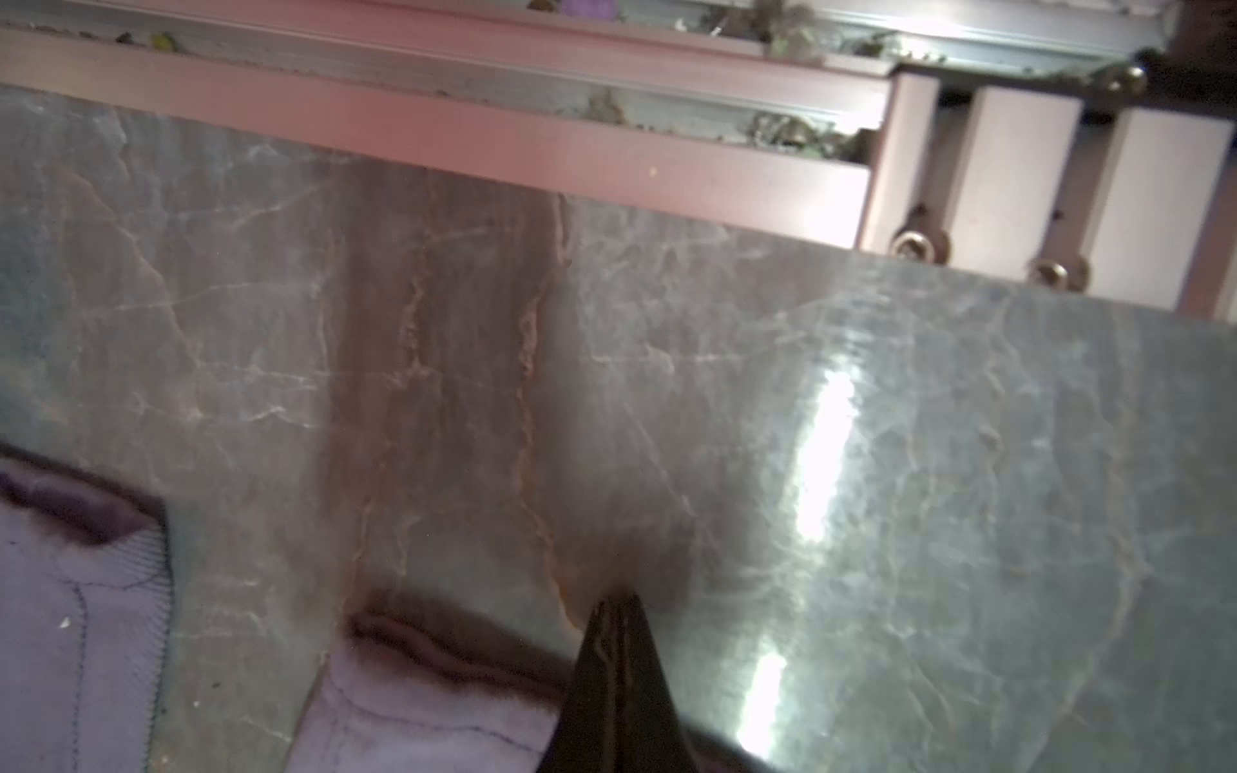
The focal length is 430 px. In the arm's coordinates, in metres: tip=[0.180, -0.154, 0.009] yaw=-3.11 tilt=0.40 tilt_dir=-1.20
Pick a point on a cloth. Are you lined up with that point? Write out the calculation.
Cloth: pixel (100, 683)
Spot straight below the gripper: (615, 620)
Error right in the picture ≈ -0.131 m
Error up in the picture ≈ -0.023 m
Picture right, in the arm's axes = (cos(yaw), sin(yaw)) = (cos(-3.11), sin(-3.11)) = (-1.000, -0.032)
Picture up, in the arm's axes = (-sin(yaw), cos(yaw)) = (0.032, -1.000)
Move = error right × picture right + error up × picture up = -0.131 × (-1.000, -0.032) + (-0.023) × (0.032, -1.000) = (0.130, 0.027) m
Goal = tip + move = (0.180, -0.154) + (0.130, 0.027) = (0.310, -0.127) m
Length of the move = √(0.130² + 0.027²) = 0.133 m
Lined up (within 0.02 m)? 0.133 ≥ 0.02, so no
